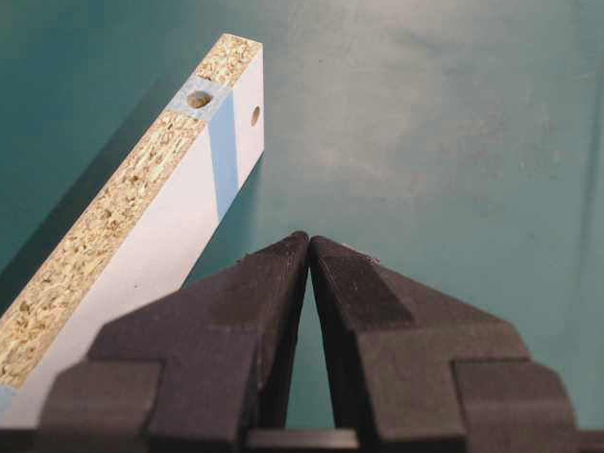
Operator: Distance of the board at [158, 228] from the lens in cm? Roughly is fine. Digits only.
Robot: 17
Operator: How far is pixel [326, 47] from me, looking through this camera in cm? Roughly is fine. Digits only.
Robot: 27
Operator: Can you tell me whether pixel [254, 81] or pixel [418, 170] is closer to the camera?
Robot: pixel [254, 81]
Operator: Pixel [446, 215] or pixel [297, 29], farther from camera?
Robot: pixel [297, 29]
Operator: Pixel [384, 224] closer than pixel [281, 50]? (yes/no)
Robot: yes
Operator: I'd like to know the distance between the board at [158, 228] and pixel [297, 29]. Answer in cm. Roughly is fine. Digits only.
Robot: 15
